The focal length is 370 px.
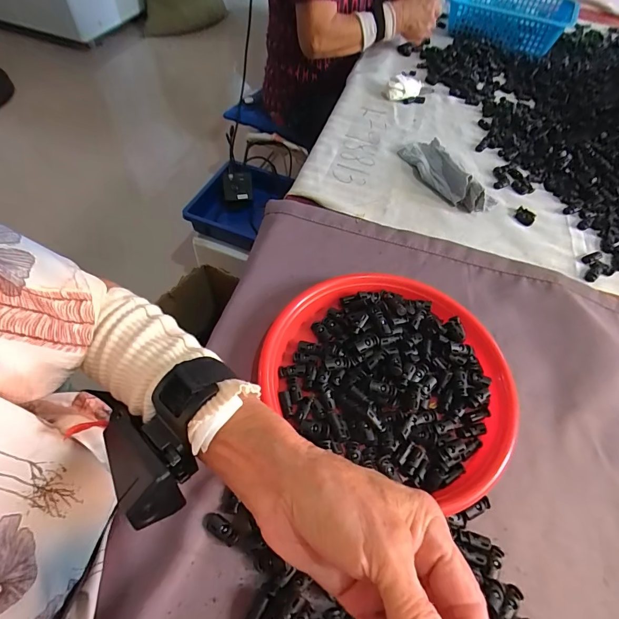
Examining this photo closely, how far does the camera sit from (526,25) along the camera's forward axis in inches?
35.55

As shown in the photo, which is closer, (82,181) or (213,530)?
(213,530)

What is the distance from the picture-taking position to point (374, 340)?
1.303 feet

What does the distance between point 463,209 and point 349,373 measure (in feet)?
1.146

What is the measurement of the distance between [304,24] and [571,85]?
0.562 metres

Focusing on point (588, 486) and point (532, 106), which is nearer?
point (588, 486)

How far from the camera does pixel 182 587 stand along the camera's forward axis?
291 millimetres

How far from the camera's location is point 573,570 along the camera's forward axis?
1.042 feet

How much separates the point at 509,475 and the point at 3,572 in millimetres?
399

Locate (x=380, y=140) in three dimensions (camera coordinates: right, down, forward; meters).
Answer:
(0.126, -0.299, 0.650)

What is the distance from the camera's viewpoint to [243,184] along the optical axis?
985 mm

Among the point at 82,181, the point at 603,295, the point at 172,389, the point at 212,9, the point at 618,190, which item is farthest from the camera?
the point at 212,9

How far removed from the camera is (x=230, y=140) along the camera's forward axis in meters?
1.067

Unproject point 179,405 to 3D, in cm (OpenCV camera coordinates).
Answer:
(-7.7, 5.7, 21.8)

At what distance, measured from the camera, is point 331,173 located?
1.952ft

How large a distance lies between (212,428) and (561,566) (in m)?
0.332

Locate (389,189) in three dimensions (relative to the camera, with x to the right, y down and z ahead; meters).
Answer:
(0.126, -0.190, 0.582)

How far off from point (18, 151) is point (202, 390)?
5.937ft

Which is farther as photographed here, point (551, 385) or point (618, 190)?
point (618, 190)

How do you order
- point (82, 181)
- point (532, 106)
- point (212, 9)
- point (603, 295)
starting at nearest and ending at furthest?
point (603, 295) < point (532, 106) < point (82, 181) < point (212, 9)

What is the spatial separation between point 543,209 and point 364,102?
0.397 metres

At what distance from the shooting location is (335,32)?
2.523 ft

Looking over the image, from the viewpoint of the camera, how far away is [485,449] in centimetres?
35.9
